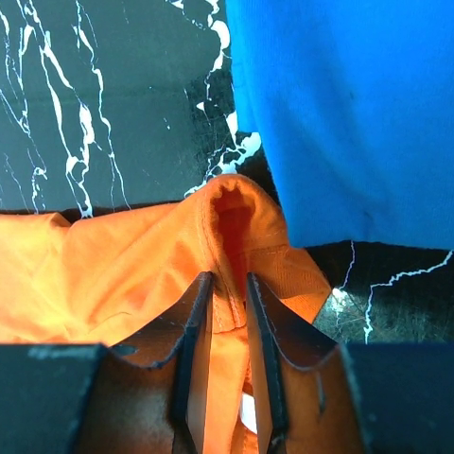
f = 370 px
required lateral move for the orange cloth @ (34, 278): left
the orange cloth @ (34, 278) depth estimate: 29 cm
